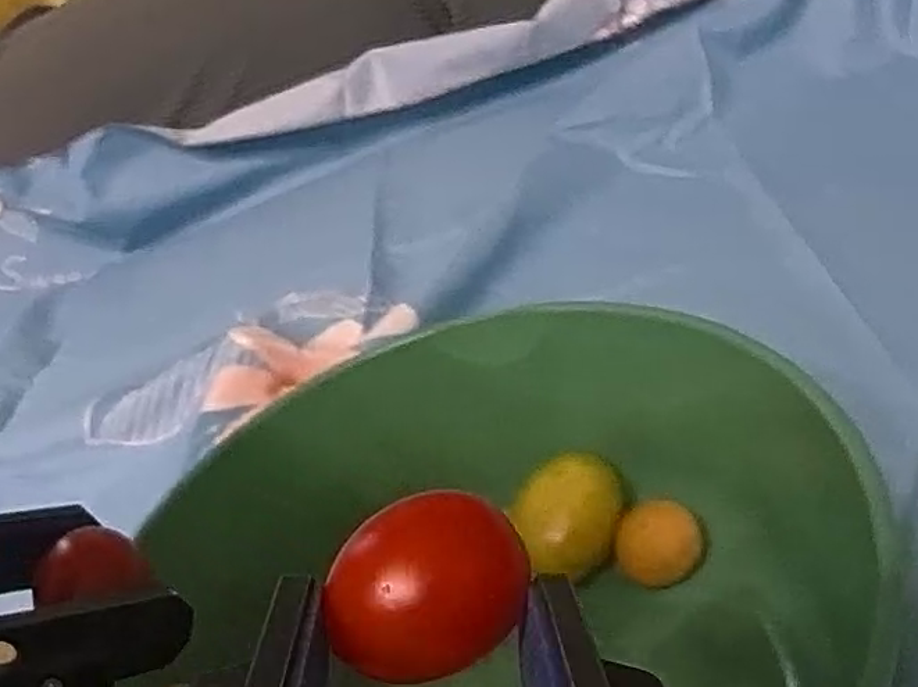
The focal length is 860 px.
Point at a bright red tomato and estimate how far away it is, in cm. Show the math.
Pixel: (427, 584)
Edge pixels: (376, 514), (471, 666)
Size in pixels = √((471 − 376)² + (666 − 514)²) = 179 px
Physical size ≈ 2.5 cm
Distance from the camera = focal length × physical size / size in pixels = 860 × 2.5 / 179 = 12.0 cm
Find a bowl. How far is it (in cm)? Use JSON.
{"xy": [789, 426], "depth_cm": 19.8}
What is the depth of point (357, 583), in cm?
11.3
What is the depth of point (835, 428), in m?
0.175
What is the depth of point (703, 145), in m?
0.453
